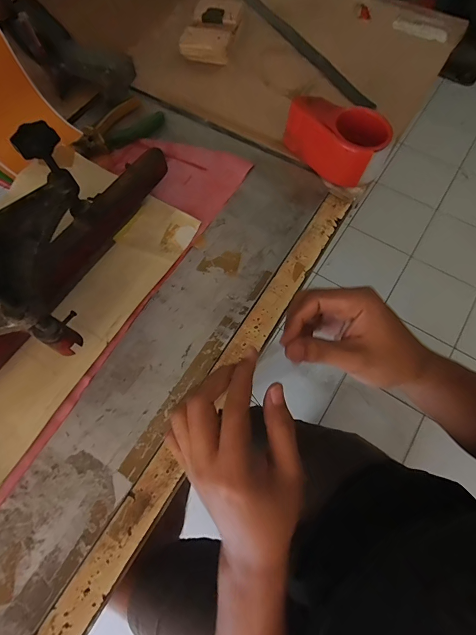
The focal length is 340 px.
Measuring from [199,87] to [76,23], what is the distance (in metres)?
0.31

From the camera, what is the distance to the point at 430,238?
152.3 cm

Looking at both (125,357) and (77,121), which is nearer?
(125,357)

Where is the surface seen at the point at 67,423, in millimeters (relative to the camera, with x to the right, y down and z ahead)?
(-180, 112, 354)

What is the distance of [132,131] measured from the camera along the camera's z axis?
514 mm

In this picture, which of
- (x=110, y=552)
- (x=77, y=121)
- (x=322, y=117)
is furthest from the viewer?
(x=77, y=121)

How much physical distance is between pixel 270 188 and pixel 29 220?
30.3 centimetres

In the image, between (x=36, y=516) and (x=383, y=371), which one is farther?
(x=36, y=516)

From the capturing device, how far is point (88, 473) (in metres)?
0.33

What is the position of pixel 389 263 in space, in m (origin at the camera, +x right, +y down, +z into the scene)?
(0.692, -0.247, 1.527)

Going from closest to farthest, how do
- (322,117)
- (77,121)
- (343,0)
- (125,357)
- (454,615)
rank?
(454,615) → (125,357) → (322,117) → (77,121) → (343,0)

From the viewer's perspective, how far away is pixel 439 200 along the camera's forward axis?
159.0cm

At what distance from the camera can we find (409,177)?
5.141 ft

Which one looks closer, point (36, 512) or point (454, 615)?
point (454, 615)

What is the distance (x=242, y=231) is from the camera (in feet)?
1.45

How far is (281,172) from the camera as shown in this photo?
0.48 meters

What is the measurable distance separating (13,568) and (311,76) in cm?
74.8

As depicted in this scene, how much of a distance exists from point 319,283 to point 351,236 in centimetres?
29.6

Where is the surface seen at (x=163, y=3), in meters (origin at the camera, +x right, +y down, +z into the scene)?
(-0.143, -0.599, 0.639)

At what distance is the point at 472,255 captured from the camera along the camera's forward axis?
1491mm

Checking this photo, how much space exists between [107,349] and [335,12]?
0.75 metres

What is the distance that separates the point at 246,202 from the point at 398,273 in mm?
1274

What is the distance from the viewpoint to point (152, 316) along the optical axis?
1.304ft
